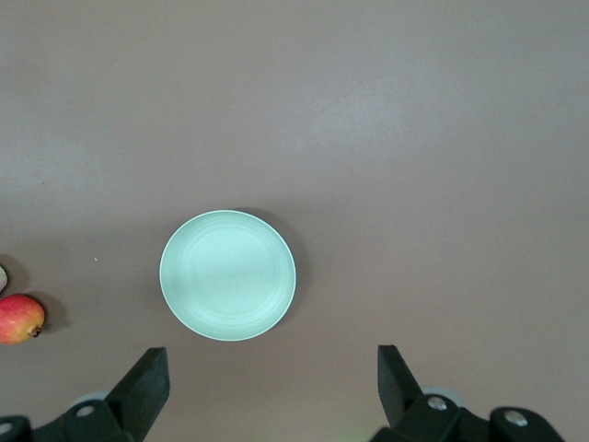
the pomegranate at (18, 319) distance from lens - 0.57 m.
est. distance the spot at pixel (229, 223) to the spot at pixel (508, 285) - 0.49 m.
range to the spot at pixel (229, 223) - 0.58 m.
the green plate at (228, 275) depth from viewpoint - 0.60 m.
